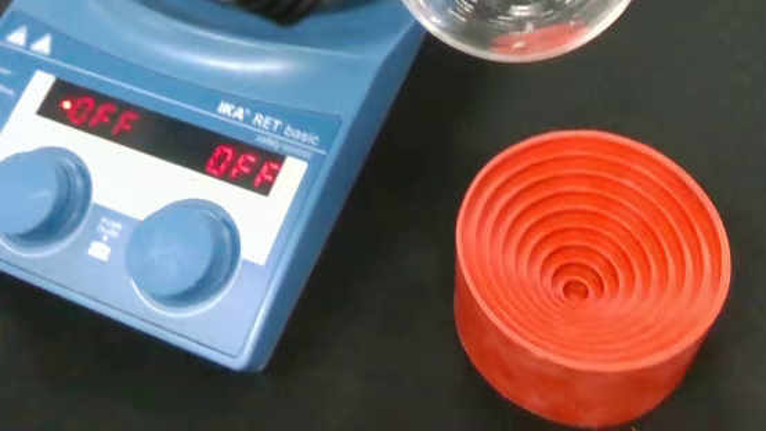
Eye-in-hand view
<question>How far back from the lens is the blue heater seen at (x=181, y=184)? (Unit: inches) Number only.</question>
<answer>12.4</answer>
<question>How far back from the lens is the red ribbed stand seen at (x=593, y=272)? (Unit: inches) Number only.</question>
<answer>13.1</answer>
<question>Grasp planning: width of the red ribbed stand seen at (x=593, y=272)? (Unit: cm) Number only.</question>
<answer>9.2</answer>
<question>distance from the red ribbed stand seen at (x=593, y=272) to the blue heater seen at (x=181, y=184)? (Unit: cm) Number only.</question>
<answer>16.2</answer>
